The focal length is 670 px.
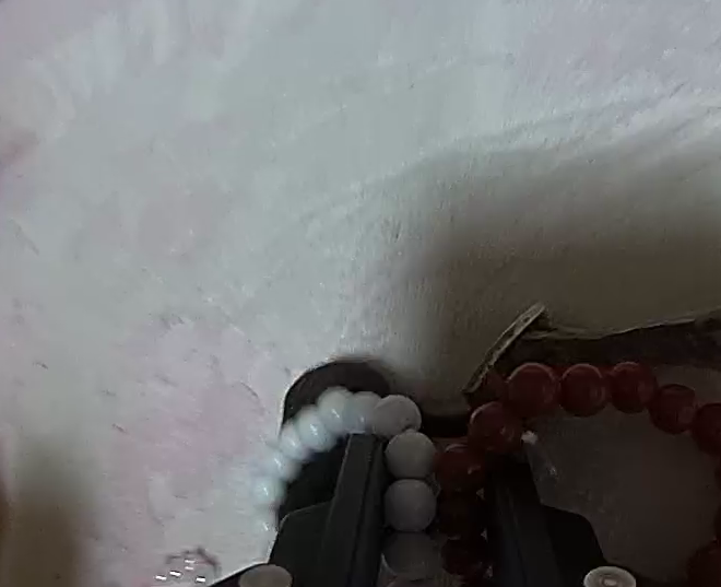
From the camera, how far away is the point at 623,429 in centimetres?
12.7

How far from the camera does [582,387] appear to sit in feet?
0.369

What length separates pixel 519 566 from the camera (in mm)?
83

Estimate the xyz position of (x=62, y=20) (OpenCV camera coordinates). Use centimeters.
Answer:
(-27.1, -23.9, 52.3)

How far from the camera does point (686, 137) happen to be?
15.1cm

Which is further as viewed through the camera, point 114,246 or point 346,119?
point 114,246

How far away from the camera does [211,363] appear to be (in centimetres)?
22.0

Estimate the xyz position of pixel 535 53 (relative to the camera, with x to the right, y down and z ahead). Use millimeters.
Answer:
(54, -76, 197)

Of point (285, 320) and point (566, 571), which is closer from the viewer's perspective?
point (566, 571)

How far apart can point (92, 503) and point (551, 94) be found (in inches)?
8.40

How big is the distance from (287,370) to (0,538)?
0.188 metres

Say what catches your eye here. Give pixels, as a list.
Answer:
- dark red bead bracelet (635, 457)
- white bead bracelet (307, 450)

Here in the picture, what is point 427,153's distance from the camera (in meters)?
0.203

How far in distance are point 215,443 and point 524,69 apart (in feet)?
0.493

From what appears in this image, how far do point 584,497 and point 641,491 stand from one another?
0.012 metres

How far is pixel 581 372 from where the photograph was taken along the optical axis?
11.3 cm

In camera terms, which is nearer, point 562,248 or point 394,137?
point 562,248

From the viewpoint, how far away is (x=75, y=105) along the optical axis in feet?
1.657
